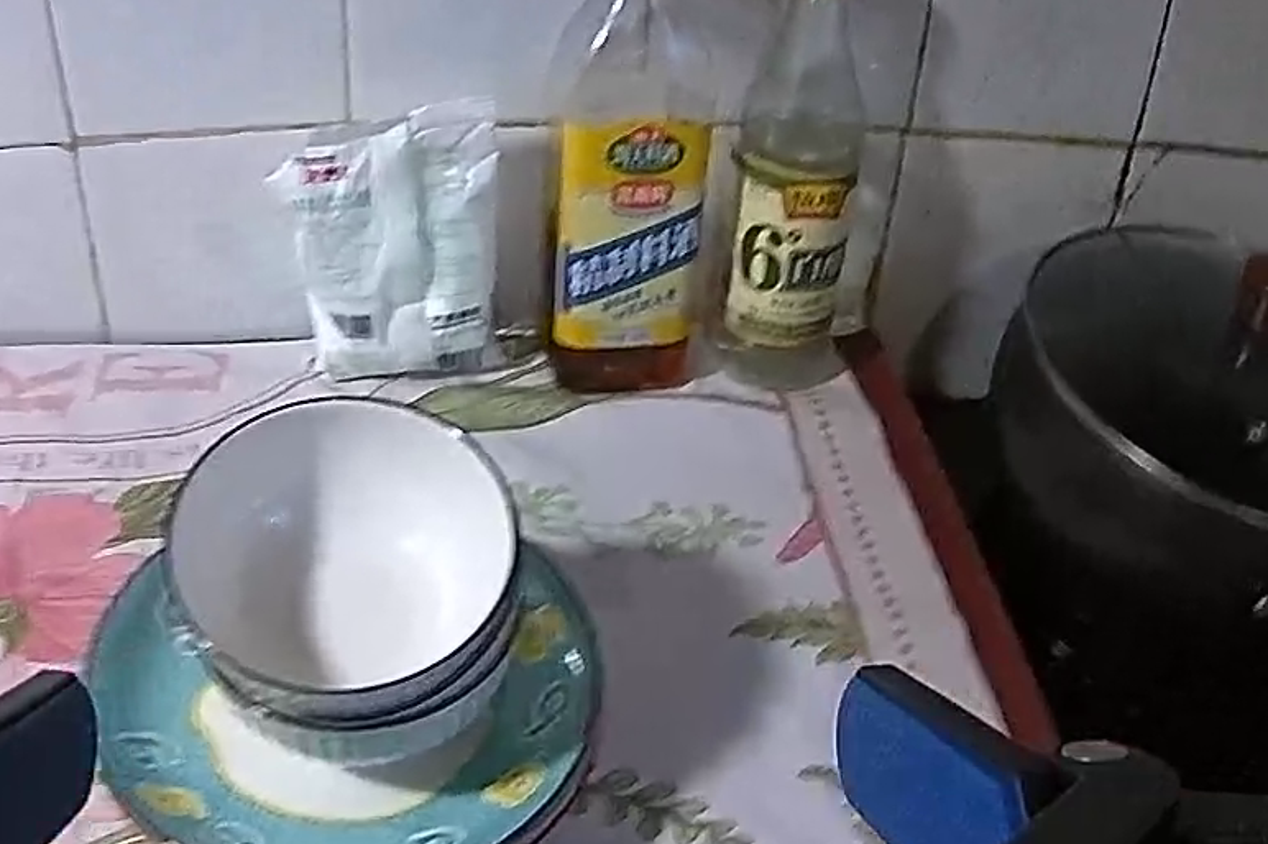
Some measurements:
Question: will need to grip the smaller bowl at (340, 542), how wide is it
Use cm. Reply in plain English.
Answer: 11.8 cm, roughly.

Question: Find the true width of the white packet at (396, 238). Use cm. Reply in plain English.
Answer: Looks like 10.0 cm.

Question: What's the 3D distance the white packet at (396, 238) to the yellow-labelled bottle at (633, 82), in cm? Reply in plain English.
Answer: The distance is about 14.5 cm.

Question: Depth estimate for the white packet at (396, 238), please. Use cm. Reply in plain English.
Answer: It's 61.8 cm away.

